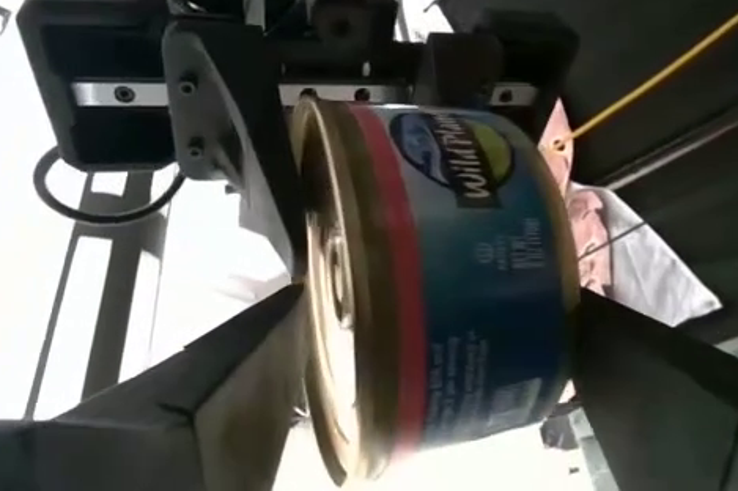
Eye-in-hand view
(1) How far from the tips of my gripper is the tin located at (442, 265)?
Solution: 0.9 in.
